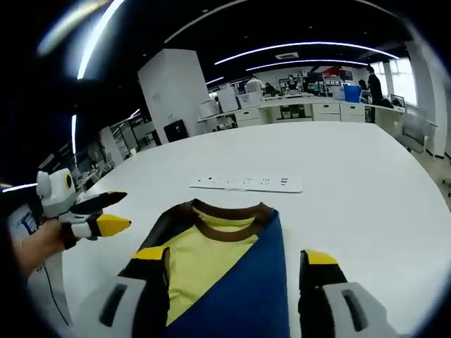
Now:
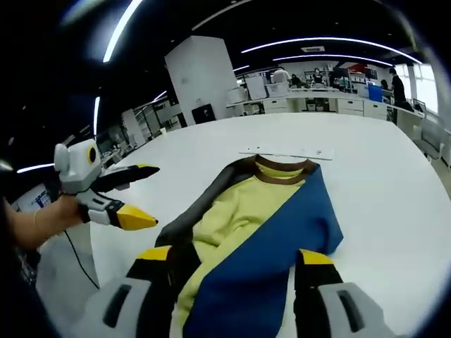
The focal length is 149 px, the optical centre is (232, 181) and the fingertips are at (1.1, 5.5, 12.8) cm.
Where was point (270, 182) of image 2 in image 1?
[212, 238]
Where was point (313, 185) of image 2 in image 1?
[269, 241]
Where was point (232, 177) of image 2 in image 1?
[168, 229]
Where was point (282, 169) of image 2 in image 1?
[228, 217]
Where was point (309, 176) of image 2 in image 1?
[264, 230]
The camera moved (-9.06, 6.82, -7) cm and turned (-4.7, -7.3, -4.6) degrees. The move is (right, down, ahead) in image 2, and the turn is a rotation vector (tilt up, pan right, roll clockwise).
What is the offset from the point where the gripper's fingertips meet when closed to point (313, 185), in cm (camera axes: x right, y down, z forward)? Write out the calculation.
In image 1: (269, 241)
Lens distortion: too large to triangulate
Estimated depth ≈ 23.6 cm
Right of the camera ≈ 14.5 cm
Down from the camera ≈ 0.7 cm
From the fingertips = (right, down, depth) - fingertips = (14.5, 0.7, 23.6) - (1.1, 5.5, 12.8) = (13.4, -4.8, 10.8) cm
Is that point where the fingertips would close? no
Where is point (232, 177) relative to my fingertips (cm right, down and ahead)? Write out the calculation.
In image 1: (168, 229)
Lens distortion: too large to triangulate
Estimated depth ≈ 33.0 cm
Right of the camera = (x - centre x) × depth / focal length = (232 - 232) × 33.0 / 149 = 0.0 cm
Down from the camera = (y - centre y) × depth / focal length = (177 - 181) × 33.0 / 149 = -0.9 cm
From the fingertips = (right, down, depth) - fingertips = (0.0, -0.9, 33.0) - (1.1, 5.5, 12.8) = (-1.1, -6.4, 20.2) cm
Is that point where the fingertips would close? no
